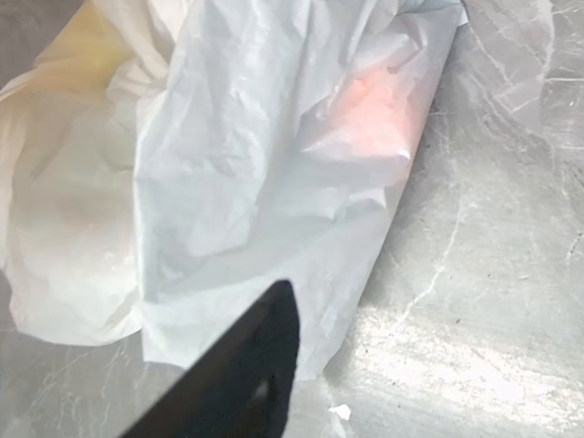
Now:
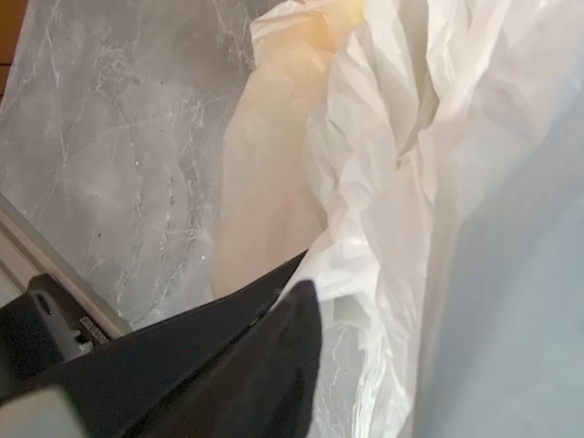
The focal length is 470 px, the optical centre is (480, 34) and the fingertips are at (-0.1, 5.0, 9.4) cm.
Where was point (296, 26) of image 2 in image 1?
[31, 85]
